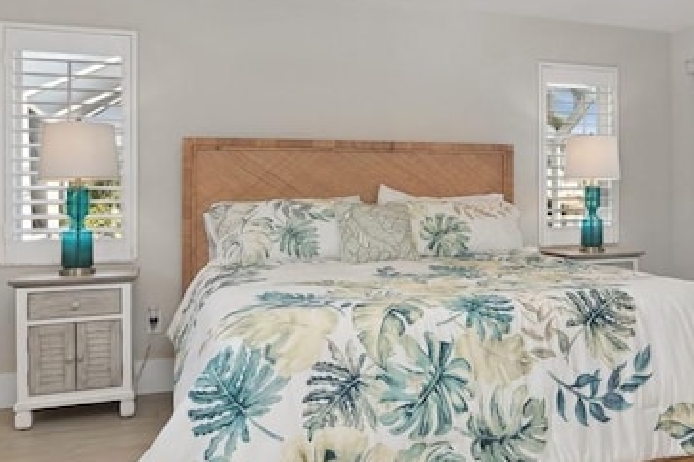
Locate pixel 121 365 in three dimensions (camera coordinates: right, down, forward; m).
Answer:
(-1.16, 0.70, 4.06)

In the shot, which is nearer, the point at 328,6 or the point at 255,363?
the point at 255,363

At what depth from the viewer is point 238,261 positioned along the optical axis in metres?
3.83

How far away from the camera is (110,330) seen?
13.2ft

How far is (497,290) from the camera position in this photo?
263 centimetres

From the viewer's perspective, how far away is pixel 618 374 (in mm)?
2433

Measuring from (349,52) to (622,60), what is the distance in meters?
2.14

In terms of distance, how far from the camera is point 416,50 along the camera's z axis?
190 inches

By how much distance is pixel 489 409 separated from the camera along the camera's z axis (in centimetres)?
232

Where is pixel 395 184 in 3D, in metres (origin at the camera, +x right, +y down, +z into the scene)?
(0.33, -0.30, 4.72)

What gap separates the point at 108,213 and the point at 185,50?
41.4 inches

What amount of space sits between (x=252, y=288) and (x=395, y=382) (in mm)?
826

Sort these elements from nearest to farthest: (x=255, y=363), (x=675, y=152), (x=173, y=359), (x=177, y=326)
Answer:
(x=255, y=363)
(x=177, y=326)
(x=173, y=359)
(x=675, y=152)

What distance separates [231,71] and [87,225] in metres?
1.21

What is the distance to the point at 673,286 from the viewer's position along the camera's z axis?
8.71 feet

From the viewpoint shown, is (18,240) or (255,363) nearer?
(255,363)

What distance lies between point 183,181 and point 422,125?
157 cm

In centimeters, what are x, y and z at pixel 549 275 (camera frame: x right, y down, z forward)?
(87, 19, 305)

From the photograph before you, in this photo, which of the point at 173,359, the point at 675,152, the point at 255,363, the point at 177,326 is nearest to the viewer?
the point at 255,363

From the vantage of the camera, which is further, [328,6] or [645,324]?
[328,6]

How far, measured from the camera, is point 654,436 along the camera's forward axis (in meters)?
2.47

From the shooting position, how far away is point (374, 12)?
4722 millimetres

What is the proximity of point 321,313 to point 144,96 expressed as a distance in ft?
8.50
